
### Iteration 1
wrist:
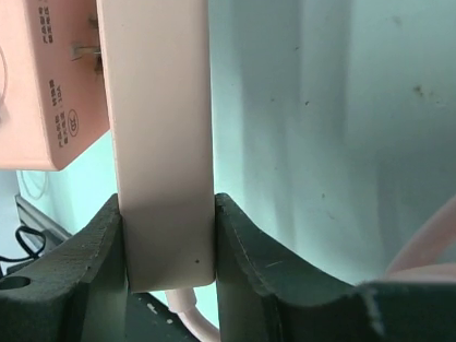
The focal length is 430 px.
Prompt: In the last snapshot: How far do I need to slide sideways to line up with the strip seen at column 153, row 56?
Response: left by 0.4 cm


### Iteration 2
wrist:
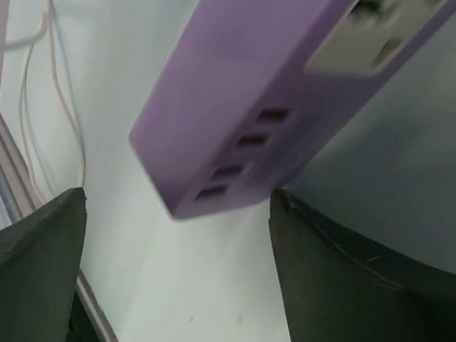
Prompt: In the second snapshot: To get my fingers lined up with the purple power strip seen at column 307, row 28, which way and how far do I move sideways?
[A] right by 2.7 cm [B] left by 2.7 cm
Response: [A] right by 2.7 cm

